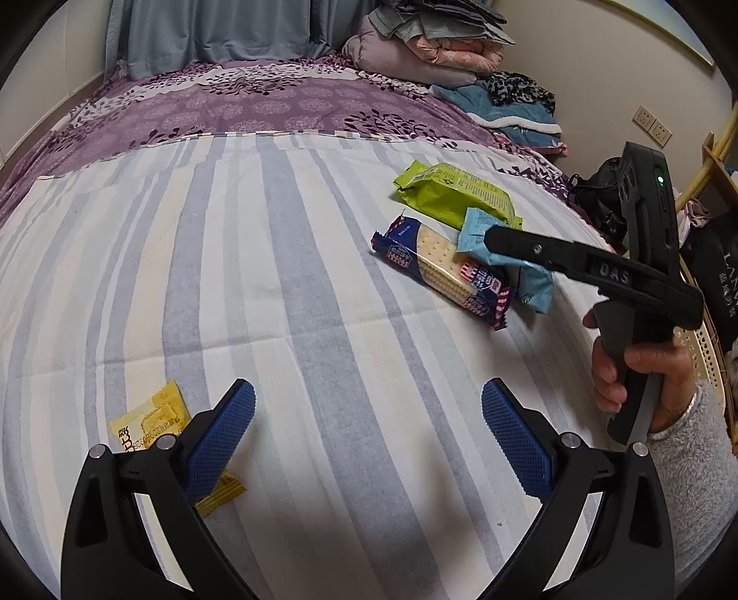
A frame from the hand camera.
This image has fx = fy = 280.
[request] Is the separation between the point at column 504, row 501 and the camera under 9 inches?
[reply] Yes
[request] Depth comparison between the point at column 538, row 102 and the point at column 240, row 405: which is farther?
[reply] The point at column 538, row 102
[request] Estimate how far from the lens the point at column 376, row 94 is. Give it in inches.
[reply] 30.0 inches
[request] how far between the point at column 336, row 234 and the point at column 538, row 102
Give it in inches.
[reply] 50.8 inches
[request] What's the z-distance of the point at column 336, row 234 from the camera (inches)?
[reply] 9.2 inches
